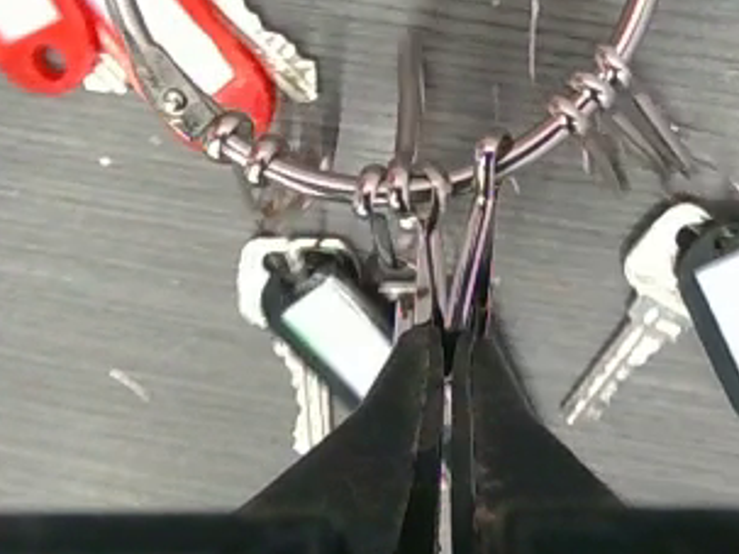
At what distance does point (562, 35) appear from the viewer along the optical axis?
6.33 inches

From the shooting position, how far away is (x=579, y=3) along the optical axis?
0.158m

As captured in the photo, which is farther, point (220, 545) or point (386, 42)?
point (386, 42)

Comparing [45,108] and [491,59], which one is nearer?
[491,59]

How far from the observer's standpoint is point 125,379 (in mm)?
211

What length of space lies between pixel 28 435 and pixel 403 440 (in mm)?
150

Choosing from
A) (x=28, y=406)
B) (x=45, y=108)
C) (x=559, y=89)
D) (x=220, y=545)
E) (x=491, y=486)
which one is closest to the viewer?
(x=220, y=545)

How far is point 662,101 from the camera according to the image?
16.2 cm

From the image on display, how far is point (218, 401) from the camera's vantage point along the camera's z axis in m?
0.210

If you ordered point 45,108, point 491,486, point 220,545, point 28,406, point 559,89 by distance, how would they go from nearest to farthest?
point 220,545
point 491,486
point 559,89
point 45,108
point 28,406

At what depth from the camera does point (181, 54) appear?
0.172 meters

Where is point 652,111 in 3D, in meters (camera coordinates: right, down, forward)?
(0.049, -0.029, 0.162)

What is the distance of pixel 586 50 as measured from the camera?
0.529 ft

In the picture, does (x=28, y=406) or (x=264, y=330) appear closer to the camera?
(x=264, y=330)

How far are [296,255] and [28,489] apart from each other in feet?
0.308

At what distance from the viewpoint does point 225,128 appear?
6.63 inches

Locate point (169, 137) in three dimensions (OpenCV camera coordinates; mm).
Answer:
(-37, -26, 184)

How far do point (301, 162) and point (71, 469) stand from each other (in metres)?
0.103

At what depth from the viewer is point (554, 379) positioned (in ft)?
0.628

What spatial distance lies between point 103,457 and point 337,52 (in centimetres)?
11.0

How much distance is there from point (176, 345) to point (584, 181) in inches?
3.58

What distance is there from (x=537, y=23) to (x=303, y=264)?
0.211 ft

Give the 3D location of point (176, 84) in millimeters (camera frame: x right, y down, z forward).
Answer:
(-33, -34, 170)
